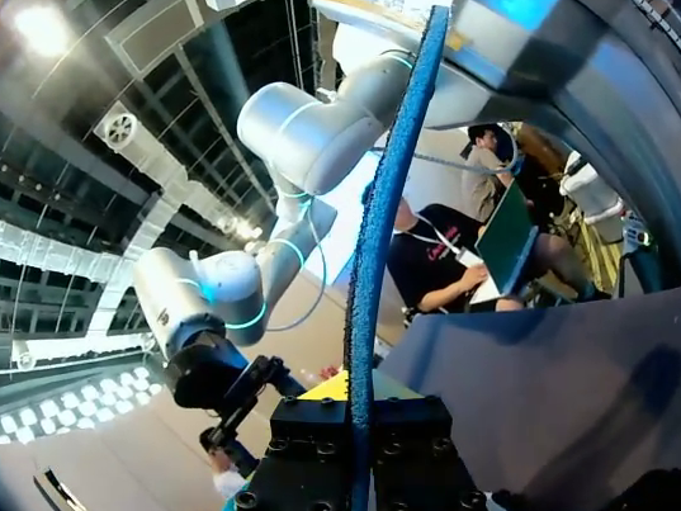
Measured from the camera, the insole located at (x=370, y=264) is 7.6 cm away.
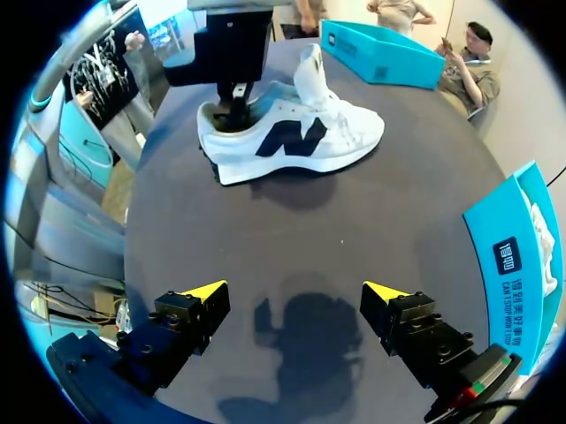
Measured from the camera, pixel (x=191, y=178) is 29.7 cm away.
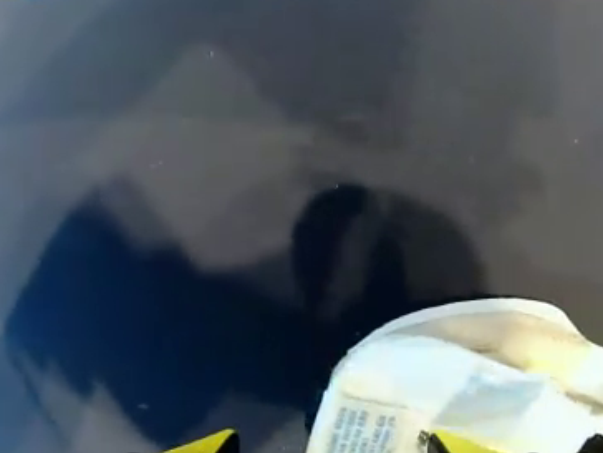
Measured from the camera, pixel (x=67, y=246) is 19.0 cm away.
